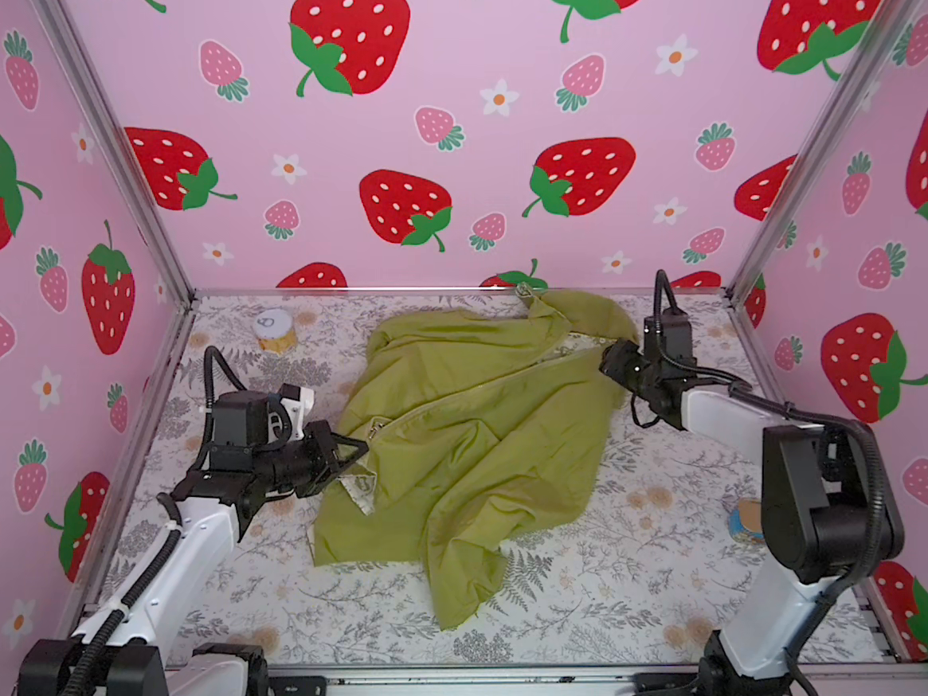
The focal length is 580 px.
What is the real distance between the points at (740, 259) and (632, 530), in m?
0.65
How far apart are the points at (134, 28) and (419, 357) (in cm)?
66.8
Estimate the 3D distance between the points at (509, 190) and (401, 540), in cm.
65.3
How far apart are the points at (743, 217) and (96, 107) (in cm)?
116.7
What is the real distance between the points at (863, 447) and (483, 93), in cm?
74.4
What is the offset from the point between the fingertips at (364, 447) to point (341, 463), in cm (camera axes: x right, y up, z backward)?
-2.4, -1.2, 5.9
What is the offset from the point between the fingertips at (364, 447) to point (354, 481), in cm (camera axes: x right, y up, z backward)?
-2.5, -6.9, -8.9
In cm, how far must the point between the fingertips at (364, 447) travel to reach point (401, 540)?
16.7
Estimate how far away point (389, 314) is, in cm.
121.0
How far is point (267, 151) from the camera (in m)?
1.03
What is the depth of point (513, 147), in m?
1.02
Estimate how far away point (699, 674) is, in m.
0.70
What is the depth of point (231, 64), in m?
0.91
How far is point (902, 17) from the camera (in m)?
0.83
